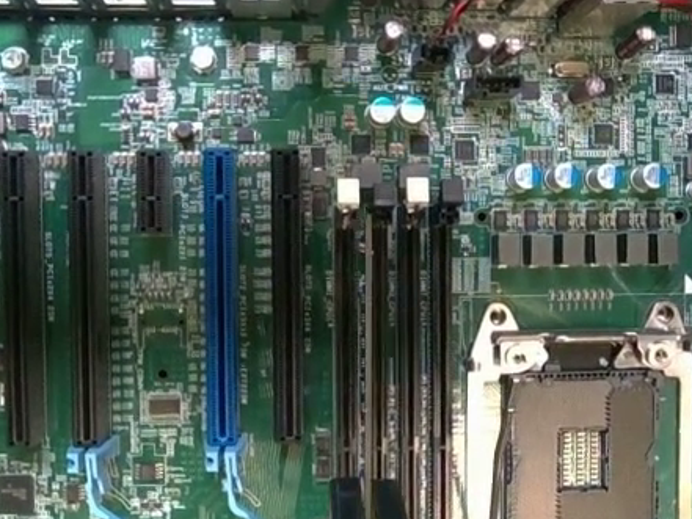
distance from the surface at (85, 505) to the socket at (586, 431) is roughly 16 centimeters
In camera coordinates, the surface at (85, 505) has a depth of 19 centimeters.
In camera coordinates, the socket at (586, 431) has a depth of 20 centimeters.
